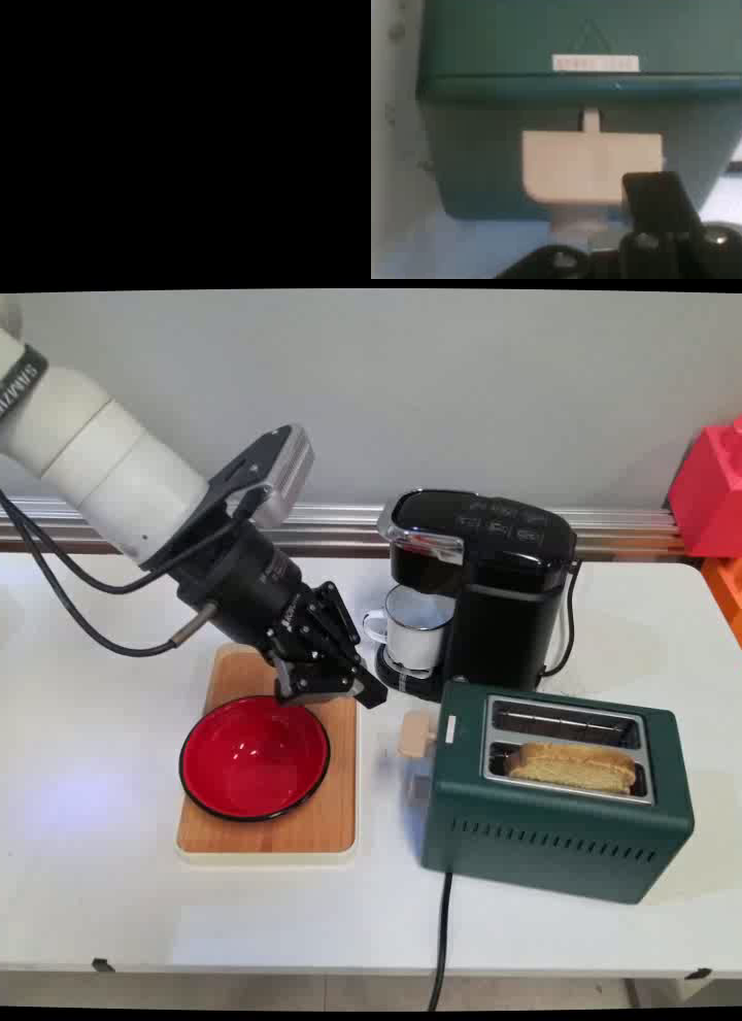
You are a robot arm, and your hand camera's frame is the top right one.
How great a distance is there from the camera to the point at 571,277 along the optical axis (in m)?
0.133

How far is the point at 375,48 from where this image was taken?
0.457 metres

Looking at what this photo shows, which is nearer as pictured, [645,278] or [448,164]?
[645,278]

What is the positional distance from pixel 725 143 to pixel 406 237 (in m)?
0.185

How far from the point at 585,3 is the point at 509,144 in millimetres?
65

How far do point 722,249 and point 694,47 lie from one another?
15.1 centimetres

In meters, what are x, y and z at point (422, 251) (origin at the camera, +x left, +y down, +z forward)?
(0.071, 0.059, 0.407)

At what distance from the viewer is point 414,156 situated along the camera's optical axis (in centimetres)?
42.9

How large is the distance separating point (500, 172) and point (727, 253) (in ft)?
0.673

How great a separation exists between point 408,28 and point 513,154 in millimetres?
183

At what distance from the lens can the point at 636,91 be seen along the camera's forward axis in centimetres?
27.1

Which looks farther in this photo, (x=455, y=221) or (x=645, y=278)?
(x=455, y=221)

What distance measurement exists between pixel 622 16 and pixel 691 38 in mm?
26

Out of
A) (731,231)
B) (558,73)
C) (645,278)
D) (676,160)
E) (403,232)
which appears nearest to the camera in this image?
(645,278)

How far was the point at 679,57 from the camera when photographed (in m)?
0.274

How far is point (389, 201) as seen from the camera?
41.8 cm

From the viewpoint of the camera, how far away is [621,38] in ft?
0.904

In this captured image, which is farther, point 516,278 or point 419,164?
point 419,164

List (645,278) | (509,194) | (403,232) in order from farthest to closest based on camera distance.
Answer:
(403,232), (509,194), (645,278)

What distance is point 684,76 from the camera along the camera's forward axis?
0.893ft

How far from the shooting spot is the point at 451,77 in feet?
0.879

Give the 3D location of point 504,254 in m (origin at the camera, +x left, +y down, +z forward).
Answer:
(0.027, 0.060, 0.408)

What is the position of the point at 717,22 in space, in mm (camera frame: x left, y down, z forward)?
(-58, -43, 281)
